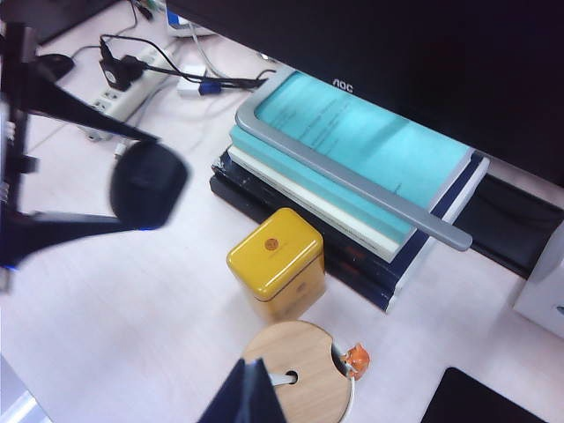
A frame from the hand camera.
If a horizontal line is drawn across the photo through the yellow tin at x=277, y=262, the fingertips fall below it.
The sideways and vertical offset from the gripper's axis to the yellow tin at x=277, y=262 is 0.005 m left and 0.150 m down.
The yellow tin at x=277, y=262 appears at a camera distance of 0.366 m.
